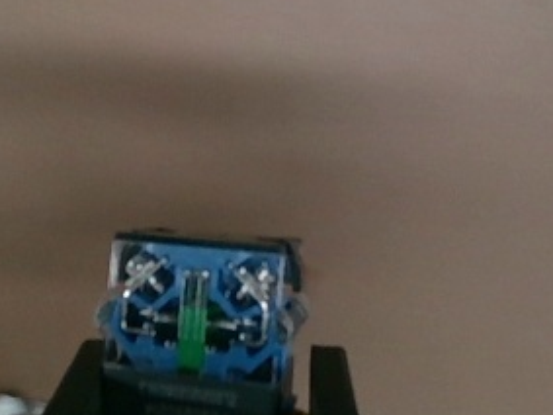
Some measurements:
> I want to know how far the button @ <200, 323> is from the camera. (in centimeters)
14.8
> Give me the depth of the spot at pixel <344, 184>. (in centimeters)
44.0
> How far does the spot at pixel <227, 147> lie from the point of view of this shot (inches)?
17.1
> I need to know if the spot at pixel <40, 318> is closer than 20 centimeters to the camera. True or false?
false
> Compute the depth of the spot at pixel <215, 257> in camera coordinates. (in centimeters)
15.2
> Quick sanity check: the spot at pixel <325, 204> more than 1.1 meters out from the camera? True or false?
false
